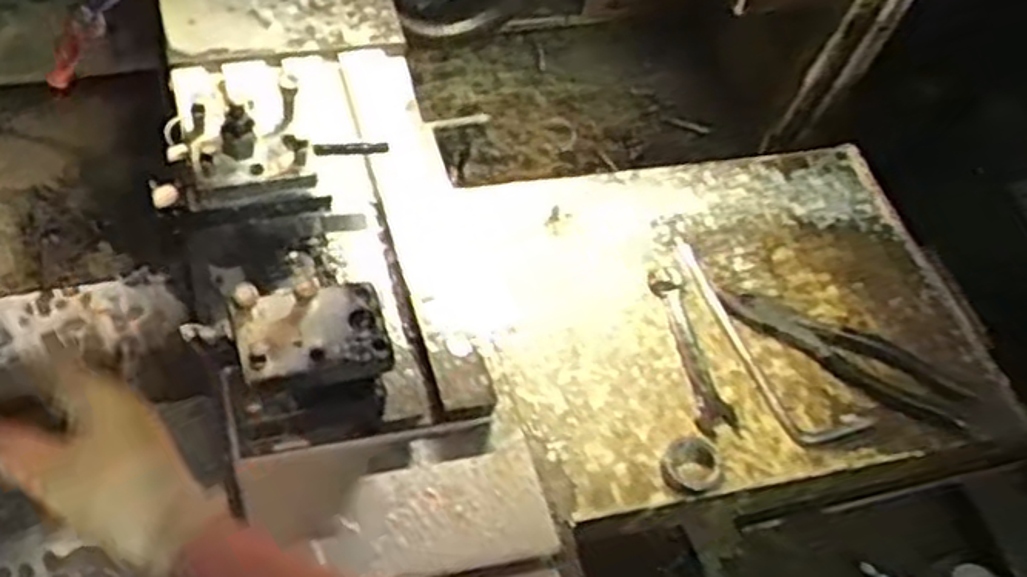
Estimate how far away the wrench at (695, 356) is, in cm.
81.3
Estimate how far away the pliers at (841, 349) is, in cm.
82.6
